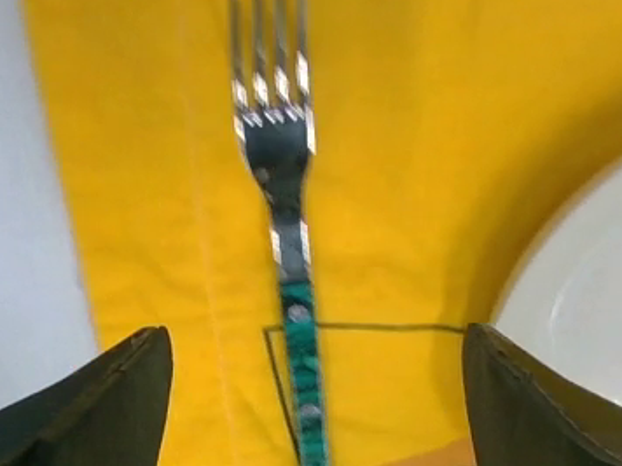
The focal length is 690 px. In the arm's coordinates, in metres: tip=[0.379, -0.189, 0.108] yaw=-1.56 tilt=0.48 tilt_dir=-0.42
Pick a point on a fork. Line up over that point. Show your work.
Fork: at (285, 217)
Going straight down, the gripper lands at: (258, 200)
Gap right in the image ~ 0.009 m
Gap up in the image ~ -0.006 m
Image right, in the arm's axes = (cos(yaw), sin(yaw)) = (cos(-1.56), sin(-1.56)) = (0.011, -1.000)
Image up, in the arm's axes = (-sin(yaw), cos(yaw)) = (1.000, 0.011)
Move = gap right * image right + gap up * image up = 0.009 * (0.011, -1.000) + (-0.006) * (1.000, 0.011) = (-0.006, -0.009) m
Target = tip + move = (0.379, -0.189) + (-0.006, -0.009) = (0.373, -0.198) m
Distance to move = sqrt((-0.006)**2 + (-0.009)**2) = 0.011 m
Lined up already (within 0.02 m)? 0.011 < 0.02, so yes
